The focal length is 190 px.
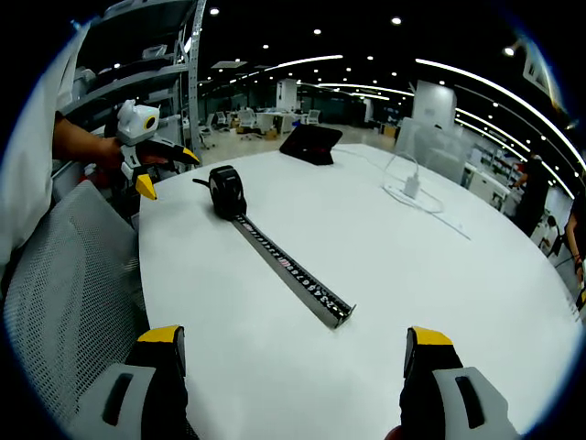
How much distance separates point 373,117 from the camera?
490.9cm

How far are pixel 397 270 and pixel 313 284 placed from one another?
5.21 inches

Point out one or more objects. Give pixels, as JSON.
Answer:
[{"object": "mesh chair", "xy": [65, 302]}]

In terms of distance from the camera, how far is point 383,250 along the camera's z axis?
0.28m

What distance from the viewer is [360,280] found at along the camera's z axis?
0.23 meters

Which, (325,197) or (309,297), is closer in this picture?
(309,297)

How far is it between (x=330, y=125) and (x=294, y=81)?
6.025 feet

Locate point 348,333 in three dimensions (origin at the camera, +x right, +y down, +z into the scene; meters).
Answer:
(0.055, 0.102, 0.177)

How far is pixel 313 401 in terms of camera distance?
12.1 centimetres

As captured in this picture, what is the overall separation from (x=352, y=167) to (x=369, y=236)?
1.228 feet

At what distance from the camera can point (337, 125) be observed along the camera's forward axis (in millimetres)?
4920

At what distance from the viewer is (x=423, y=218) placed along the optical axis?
0.37 meters

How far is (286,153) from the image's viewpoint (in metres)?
0.67

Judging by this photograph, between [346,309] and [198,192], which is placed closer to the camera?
[346,309]

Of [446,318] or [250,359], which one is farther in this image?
[446,318]

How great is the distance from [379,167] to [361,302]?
58.6 cm

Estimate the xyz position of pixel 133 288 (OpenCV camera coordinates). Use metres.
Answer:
(-0.249, 0.083, 0.211)

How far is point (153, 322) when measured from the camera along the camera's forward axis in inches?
6.31
